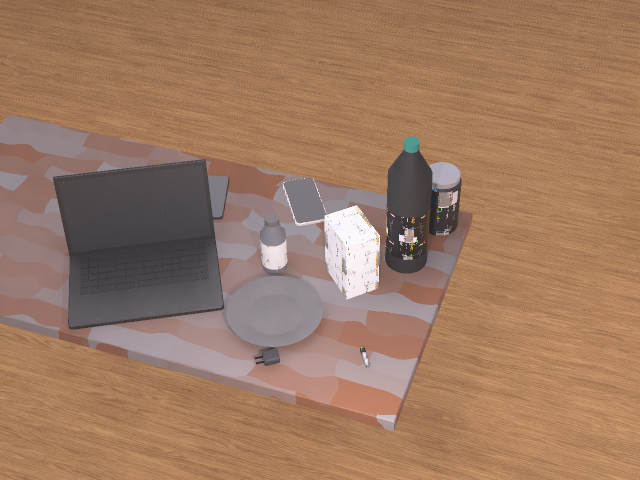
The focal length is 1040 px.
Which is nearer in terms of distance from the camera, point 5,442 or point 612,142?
point 5,442

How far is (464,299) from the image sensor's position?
10.797 feet

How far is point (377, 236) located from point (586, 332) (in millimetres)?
1383

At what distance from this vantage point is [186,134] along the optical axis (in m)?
3.96

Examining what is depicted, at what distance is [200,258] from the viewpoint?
2183 millimetres

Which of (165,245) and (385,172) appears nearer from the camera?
(165,245)

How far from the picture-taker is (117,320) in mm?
2060

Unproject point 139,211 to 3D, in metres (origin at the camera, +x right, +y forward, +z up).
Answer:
(-0.377, 2.166, 0.060)

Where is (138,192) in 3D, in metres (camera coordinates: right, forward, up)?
(-0.375, 2.142, 0.098)

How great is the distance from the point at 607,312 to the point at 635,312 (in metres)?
0.09

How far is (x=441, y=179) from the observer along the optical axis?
7.044 feet

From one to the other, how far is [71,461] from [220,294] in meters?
1.03

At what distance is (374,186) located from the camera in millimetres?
3708

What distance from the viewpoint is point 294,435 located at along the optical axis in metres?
2.92

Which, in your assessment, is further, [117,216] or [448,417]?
[448,417]

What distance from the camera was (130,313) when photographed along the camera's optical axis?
6.798 feet

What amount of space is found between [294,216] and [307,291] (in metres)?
0.24
